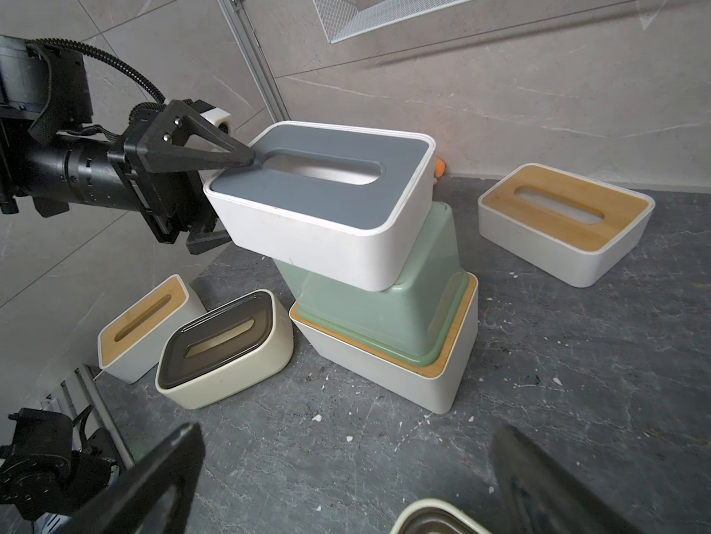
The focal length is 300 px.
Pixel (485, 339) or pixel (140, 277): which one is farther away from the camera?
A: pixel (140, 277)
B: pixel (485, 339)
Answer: A
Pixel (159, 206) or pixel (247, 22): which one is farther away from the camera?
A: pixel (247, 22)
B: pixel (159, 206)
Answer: A
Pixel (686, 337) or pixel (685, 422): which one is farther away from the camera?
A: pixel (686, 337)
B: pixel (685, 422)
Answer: A
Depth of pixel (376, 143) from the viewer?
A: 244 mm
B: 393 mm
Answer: A
